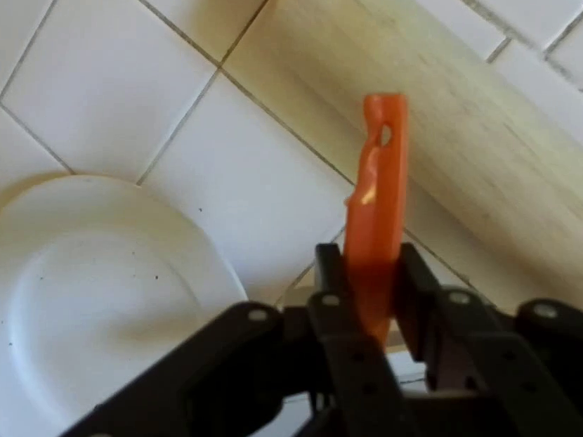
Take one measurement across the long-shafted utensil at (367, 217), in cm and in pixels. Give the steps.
Physical size: about 1.7 cm
Edges: (346, 215), (403, 221)
Size in pixels = sqrt((403 - 346)^2 + (221 - 215)^2) = 57 px
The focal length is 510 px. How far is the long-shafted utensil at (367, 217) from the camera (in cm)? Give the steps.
Distance = focal length * physical size / size in pixels = 510 * 1.7 / 57 = 15.2 cm
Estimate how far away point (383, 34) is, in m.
0.21
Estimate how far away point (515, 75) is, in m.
0.25
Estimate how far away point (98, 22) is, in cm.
31.1
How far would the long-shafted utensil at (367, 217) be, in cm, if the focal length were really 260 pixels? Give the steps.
Distance = focal length * physical size / size in pixels = 260 * 1.7 / 57 = 7.8 cm
